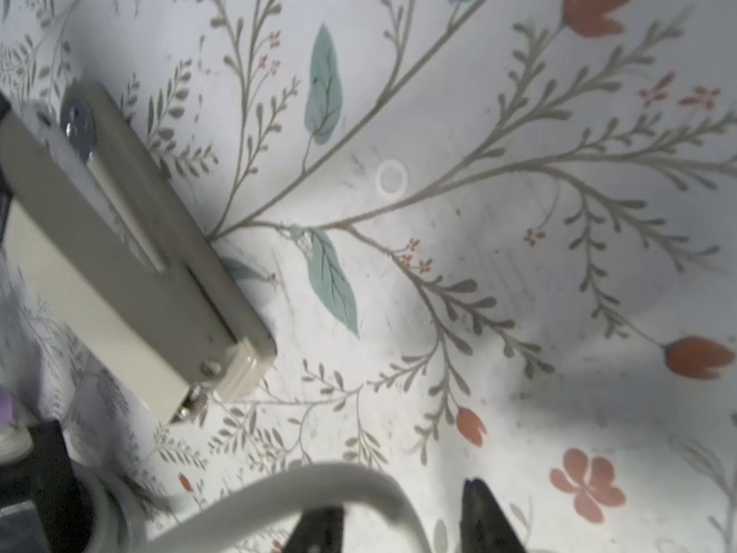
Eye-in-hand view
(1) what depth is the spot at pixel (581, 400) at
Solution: About 94mm
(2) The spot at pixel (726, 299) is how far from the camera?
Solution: About 75mm
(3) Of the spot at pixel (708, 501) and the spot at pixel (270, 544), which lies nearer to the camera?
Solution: The spot at pixel (708, 501)
